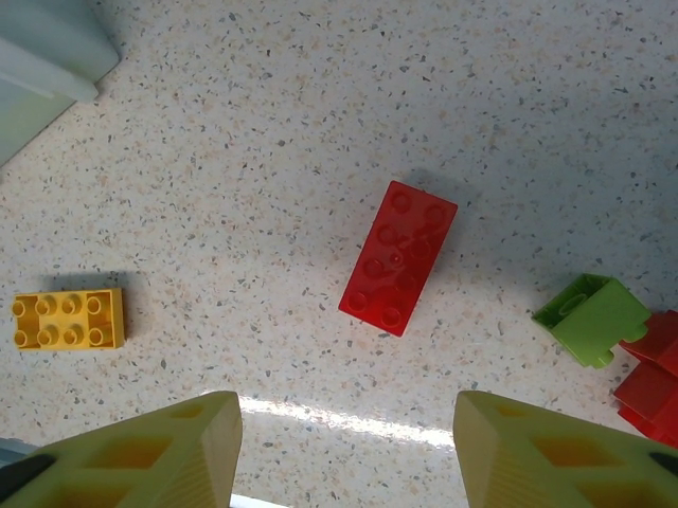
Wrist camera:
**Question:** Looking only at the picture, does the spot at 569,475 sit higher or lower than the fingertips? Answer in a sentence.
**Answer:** In the picture, the spot at 569,475 appears lower than the fingertips.

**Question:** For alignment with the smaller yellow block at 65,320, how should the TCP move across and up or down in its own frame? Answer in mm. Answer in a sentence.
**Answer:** To center the smaller yellow block at 65,320 on the tool axis, the gripper moves 149 millimeters left and 54 millimeters down.

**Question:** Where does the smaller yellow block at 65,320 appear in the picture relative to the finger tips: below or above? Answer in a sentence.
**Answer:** The smaller yellow block at 65,320 appears above the finger tips in the picture.

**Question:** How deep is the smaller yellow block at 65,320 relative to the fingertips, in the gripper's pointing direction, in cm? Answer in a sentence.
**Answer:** Along the gripper's pointing direction, the smaller yellow block at 65,320 lies ahead of the fingertips by 11.3 centimeters.

